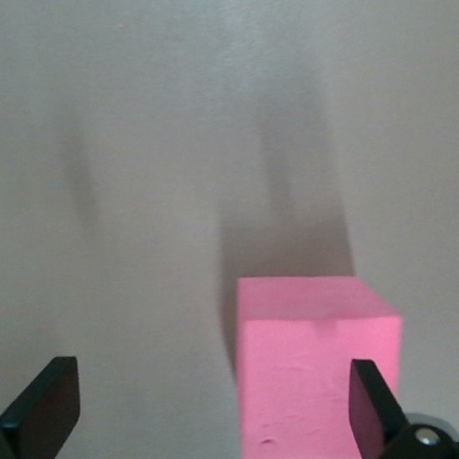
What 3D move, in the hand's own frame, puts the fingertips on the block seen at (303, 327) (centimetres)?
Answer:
3.3cm to the right; 1.7cm up; 1.1cm forward.
